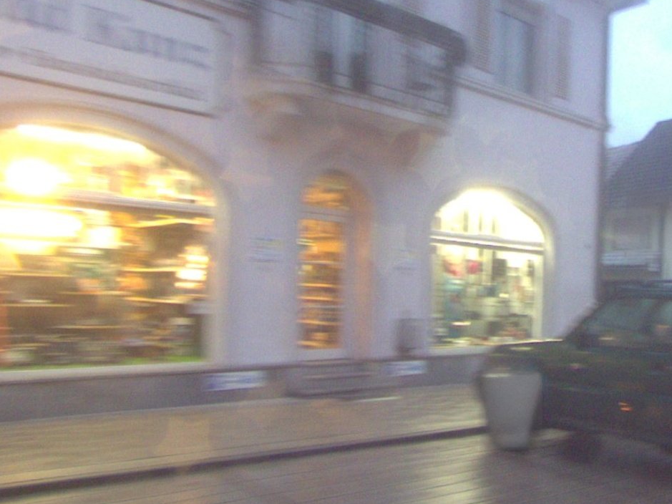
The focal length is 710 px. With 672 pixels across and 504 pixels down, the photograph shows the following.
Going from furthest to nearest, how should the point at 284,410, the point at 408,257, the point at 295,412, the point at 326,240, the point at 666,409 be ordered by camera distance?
the point at 326,240 > the point at 408,257 > the point at 284,410 > the point at 295,412 > the point at 666,409

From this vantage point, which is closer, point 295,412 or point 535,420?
point 535,420

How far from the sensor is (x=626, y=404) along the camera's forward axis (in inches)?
227

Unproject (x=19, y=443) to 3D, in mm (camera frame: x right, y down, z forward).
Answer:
(-2638, 1557, 6183)

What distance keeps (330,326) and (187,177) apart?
130 inches

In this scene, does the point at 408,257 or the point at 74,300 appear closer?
the point at 74,300

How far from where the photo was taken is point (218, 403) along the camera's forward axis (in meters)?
8.29

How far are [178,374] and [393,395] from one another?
108 inches

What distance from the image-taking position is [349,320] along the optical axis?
1040 cm

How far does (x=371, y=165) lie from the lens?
9952mm

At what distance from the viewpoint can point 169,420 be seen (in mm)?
7172

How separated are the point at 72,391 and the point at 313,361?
3.41 metres

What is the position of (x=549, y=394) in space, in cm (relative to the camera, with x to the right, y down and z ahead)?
(199, 128, 638)

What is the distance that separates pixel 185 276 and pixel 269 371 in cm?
153

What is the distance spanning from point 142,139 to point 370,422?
3904mm

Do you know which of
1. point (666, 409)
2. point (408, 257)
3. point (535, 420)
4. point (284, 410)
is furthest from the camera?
point (408, 257)

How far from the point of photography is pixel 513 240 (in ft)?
39.8

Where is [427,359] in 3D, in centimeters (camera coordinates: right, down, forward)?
(136, 155, 1043)

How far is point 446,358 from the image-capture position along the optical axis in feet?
35.0

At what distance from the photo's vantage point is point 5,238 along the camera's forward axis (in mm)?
8312

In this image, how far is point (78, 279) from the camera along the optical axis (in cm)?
843

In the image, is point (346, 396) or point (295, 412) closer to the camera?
point (295, 412)

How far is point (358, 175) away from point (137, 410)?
4.23 m
